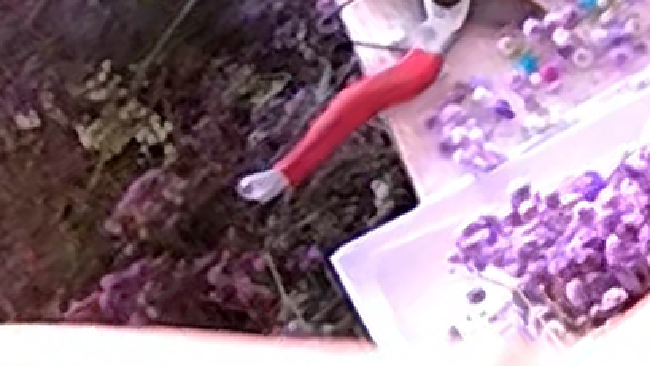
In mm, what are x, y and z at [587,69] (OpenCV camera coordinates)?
(130, -56, 564)

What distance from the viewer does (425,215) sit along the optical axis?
21.04 inches

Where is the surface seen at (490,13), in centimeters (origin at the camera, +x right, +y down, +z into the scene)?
(8.4, -8.6, 58.0)

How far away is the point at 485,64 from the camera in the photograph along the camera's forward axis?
1.869 ft

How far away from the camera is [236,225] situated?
1.003 metres

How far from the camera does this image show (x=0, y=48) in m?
1.348

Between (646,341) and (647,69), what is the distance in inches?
11.56

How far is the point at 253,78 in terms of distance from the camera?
103.8 cm

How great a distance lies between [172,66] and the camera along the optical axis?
1.105 meters

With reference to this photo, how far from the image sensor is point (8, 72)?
1315 millimetres

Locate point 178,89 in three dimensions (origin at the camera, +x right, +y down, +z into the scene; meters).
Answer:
(-0.131, -0.085, 1.064)

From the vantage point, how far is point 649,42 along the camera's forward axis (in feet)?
1.857

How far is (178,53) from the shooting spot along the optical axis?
1110 mm
